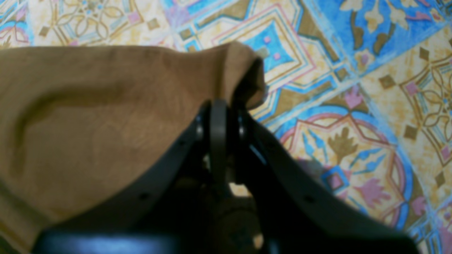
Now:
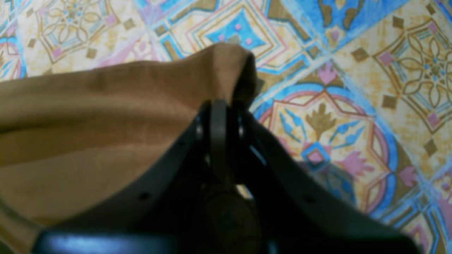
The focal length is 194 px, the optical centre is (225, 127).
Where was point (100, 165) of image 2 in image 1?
[115, 172]
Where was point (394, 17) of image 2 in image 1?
[421, 48]
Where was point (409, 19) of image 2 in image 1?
[433, 51]
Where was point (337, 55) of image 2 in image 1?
[364, 79]
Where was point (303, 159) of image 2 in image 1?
[322, 182]
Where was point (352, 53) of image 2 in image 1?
[380, 79]
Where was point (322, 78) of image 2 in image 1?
[348, 101]
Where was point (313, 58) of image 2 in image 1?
[341, 80]
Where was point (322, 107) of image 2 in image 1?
[345, 131]
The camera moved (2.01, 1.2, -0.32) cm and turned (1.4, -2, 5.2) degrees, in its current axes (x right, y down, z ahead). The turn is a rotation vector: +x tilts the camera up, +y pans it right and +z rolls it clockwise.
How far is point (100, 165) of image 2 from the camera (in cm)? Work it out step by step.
Match in image 1: (115, 172)
Lens distortion: small
Corrected for the turn = (115, 172) rotated by (-1.4, 2, -5.2) degrees = (128, 186)
Parallax in x = 128 − 100 = 28 px
Pixels from centre = 128 − 225 = -97 px
Depth = (focal length × move right − pixels from centre × move ahead) / parallax = (194 × 2.01 − (-97) × (-0.32)) / 28 = (389.94 − 31.04) / 28 = 358.9 / 28 = 12.8 cm
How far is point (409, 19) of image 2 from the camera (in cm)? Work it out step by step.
Match in image 1: (433, 51)
Lens distortion: too large to triangulate
Depth ≈ 13.3 cm
